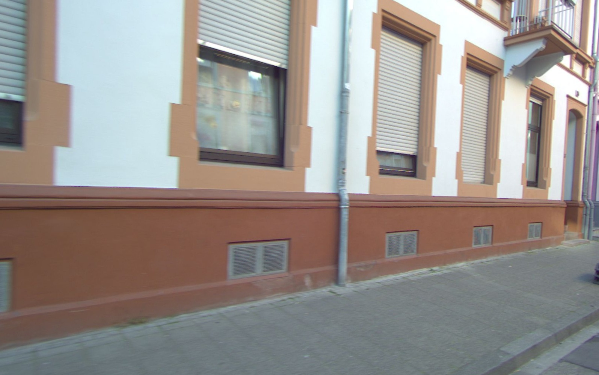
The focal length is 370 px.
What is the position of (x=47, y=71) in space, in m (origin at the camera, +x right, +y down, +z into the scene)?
(-2.03, -0.90, 3.11)

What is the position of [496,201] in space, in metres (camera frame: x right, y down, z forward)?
(4.22, 0.29, 7.72)

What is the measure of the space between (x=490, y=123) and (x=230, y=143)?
19.2 feet

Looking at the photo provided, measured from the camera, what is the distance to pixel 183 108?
3805 millimetres

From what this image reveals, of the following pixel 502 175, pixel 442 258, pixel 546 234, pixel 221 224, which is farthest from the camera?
pixel 546 234

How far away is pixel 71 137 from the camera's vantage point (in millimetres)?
3217

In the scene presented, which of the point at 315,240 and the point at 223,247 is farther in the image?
the point at 315,240

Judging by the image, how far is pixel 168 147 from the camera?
146 inches

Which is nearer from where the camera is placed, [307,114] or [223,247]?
[223,247]

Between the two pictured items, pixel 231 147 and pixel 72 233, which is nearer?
pixel 72 233

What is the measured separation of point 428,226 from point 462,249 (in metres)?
1.23

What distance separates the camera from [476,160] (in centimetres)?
772

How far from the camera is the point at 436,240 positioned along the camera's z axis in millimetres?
6442

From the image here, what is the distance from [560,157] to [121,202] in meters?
12.5

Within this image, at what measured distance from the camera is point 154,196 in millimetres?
3577

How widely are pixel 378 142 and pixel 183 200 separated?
3299mm

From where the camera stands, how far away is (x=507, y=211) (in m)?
8.09

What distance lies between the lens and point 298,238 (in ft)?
15.1

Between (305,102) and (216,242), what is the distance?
200cm

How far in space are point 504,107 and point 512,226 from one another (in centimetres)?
261

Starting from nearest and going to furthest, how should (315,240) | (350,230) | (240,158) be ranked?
(240,158) → (315,240) → (350,230)

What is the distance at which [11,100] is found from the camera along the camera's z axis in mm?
3152

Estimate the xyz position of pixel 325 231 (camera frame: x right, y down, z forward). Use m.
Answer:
(0.34, 0.56, 4.86)
